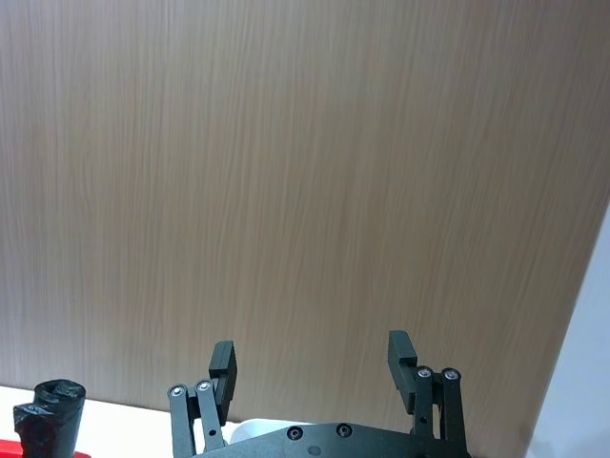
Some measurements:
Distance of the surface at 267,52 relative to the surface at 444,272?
Close to 35.9 centimetres.

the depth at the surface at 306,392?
55.7 centimetres or so.

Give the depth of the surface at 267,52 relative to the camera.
45.1 centimetres, roughly.

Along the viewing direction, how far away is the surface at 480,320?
It's roughly 51.1 centimetres from the lens.

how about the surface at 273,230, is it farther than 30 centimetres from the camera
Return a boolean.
true

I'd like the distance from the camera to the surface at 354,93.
45.5 centimetres.

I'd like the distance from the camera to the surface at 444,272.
About 49.9 centimetres.

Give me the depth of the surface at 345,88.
45.4 centimetres from the camera.

